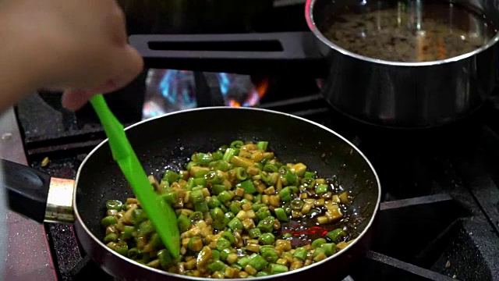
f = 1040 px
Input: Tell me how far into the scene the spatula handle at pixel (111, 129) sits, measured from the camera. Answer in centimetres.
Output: 78.9 cm
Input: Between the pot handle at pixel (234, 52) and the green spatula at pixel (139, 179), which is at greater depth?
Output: the pot handle
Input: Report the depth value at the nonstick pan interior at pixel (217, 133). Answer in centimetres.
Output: 95.0 cm
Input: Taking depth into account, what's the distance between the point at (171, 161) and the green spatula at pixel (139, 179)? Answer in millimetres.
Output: 138 mm
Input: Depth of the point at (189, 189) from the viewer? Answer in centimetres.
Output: 87.8 cm
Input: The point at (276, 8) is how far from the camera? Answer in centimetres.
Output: 110.7 cm
